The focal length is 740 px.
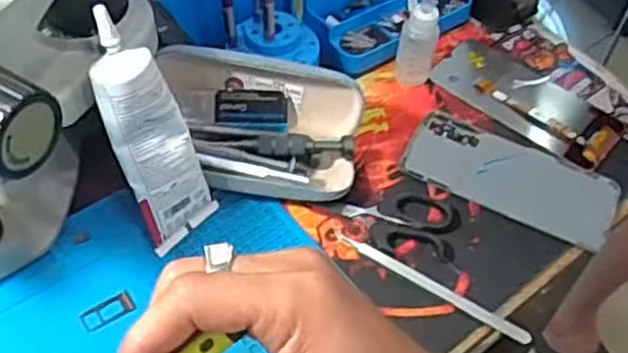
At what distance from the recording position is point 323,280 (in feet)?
0.858

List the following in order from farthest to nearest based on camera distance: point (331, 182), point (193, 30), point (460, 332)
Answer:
point (193, 30)
point (331, 182)
point (460, 332)

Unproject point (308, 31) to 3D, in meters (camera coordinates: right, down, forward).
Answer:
(-0.005, -0.117, 0.596)

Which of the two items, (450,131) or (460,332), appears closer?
(460,332)

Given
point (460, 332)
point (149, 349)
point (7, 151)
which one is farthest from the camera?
point (460, 332)

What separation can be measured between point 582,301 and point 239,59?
0.881 meters

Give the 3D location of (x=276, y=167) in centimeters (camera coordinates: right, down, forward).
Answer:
(-2.7, -0.7, 54.1)

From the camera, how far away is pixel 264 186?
0.523 metres

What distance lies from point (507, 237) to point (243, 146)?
20.4 centimetres

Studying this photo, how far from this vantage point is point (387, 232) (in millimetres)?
537

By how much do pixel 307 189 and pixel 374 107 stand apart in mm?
125

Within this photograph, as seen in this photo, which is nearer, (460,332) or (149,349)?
(149,349)

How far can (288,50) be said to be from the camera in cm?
57.8

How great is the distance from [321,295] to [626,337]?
1.168m

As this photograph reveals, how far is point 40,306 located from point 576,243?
14.81 inches

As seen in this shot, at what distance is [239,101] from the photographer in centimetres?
55.9

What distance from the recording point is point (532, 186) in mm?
570

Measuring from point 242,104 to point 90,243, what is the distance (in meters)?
0.150

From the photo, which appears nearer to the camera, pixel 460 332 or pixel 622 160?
pixel 460 332

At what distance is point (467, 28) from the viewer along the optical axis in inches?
26.52

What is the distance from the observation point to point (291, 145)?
54.5 centimetres

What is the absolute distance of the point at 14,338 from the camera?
46.4 cm

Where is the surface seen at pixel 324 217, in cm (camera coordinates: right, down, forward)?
(0.8, 3.0, 54.2)
